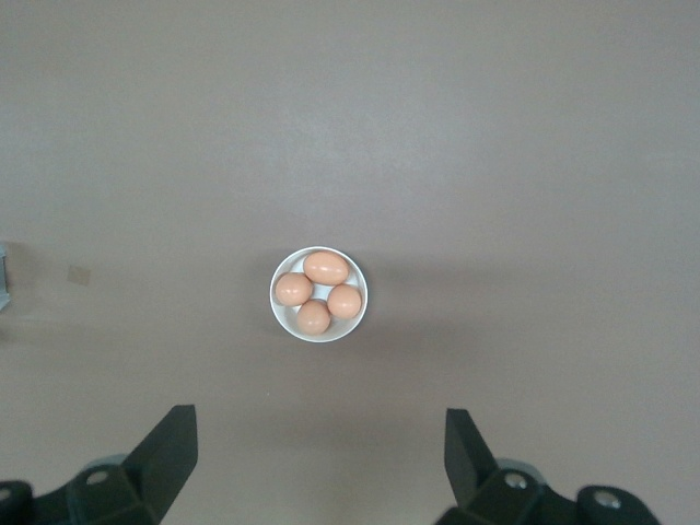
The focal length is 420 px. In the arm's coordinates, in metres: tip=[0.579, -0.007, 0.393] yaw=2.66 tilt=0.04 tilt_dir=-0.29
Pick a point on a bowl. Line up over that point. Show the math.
Bowl: pixel (341, 327)
Going straight down, the gripper lands at: (353, 274)
Offset right in the image ≈ -0.014 m
Offset up in the image ≈ -0.064 m
Image right, in the arm's axes = (cos(yaw), sin(yaw)) = (cos(2.66), sin(2.66)) = (-0.886, 0.463)
Image up, in the arm's axes = (-sin(yaw), cos(yaw)) = (-0.463, -0.886)
Move = offset right × image right + offset up × image up = -0.014 × (-0.886, 0.463) + (-0.064) × (-0.463, -0.886) = (0.042, 0.050) m
Target = tip + move = (0.579, -0.007) + (0.042, 0.050) = (0.621, 0.043) m
Distance to move = √(0.042² + 0.050²) = 0.065 m
Lined up to begin with (within 0.02 m)? 0.065 ≥ 0.02, so no
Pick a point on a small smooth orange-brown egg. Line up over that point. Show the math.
Small smooth orange-brown egg: pixel (343, 298)
Going straight down, the gripper lands at: (353, 274)
Offset right in the image ≈ -0.011 m
Offset up in the image ≈ -0.025 m
Image right, in the arm's axes = (cos(yaw), sin(yaw)) = (cos(2.66), sin(2.66)) = (-0.886, 0.463)
Image up, in the arm's axes = (-sin(yaw), cos(yaw)) = (-0.463, -0.886)
Move = offset right × image right + offset up × image up = -0.011 × (-0.886, 0.463) + (-0.025) × (-0.463, -0.886) = (0.021, 0.017) m
Target = tip + move = (0.579, -0.007) + (0.021, 0.017) = (0.600, 0.010) m
Distance to move = √(0.021² + 0.017²) = 0.027 m
Lined up to begin with (within 0.02 m)? 0.027 ≥ 0.02, so no
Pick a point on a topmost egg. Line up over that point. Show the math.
Topmost egg: pixel (326, 268)
Going straight down, the gripper lands at: (353, 274)
Offset right in the image ≈ -0.031 m
Offset up in the image ≈ 0.012 m
Image right, in the arm's axes = (cos(yaw), sin(yaw)) = (cos(2.66), sin(2.66)) = (-0.886, 0.463)
Image up, in the arm's axes = (-sin(yaw), cos(yaw)) = (-0.463, -0.886)
Move = offset right × image right + offset up × image up = -0.031 × (-0.886, 0.463) + 0.012 × (-0.463, -0.886) = (0.022, -0.025) m
Target = tip + move = (0.579, -0.007) + (0.022, -0.025) = (0.601, -0.032) m
Distance to move = √(0.022² + (-0.025)²) = 0.033 m
Lined up to begin with (within 0.02 m)? 0.033 ≥ 0.02, so no
